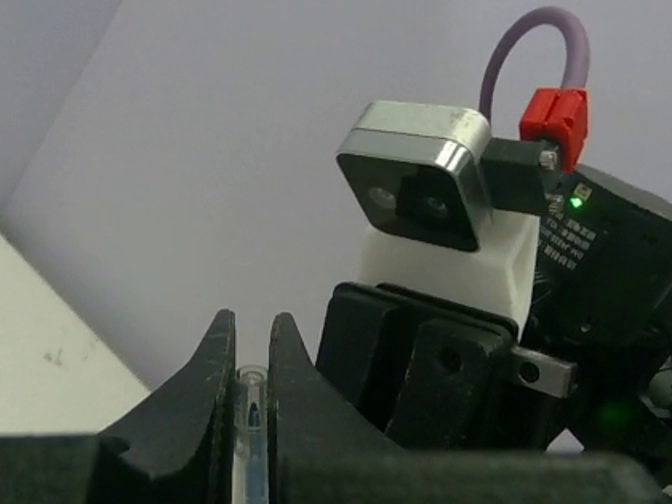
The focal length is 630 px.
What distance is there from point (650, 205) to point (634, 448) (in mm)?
109

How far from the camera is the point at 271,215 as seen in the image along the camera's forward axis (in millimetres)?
798

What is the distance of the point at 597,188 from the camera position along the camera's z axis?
0.233 m

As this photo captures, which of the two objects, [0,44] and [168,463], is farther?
[0,44]

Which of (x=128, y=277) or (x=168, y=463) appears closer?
(x=168, y=463)

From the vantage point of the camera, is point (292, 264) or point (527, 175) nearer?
point (527, 175)

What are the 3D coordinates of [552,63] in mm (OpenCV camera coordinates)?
(231, -202, 687)

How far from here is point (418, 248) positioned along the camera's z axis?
0.202 meters

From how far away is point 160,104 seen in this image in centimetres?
84.3

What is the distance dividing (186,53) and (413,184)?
73.0cm

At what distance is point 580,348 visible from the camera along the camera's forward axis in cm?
25.3

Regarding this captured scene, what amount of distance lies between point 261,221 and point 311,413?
72.1 centimetres

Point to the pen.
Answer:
(250, 493)

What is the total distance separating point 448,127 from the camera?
0.177 metres

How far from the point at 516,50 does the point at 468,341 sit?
59.9 centimetres

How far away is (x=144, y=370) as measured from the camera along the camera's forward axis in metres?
0.844

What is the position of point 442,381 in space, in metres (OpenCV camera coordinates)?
(0.029, 0.036, 0.177)

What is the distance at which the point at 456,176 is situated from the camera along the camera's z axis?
0.172 m
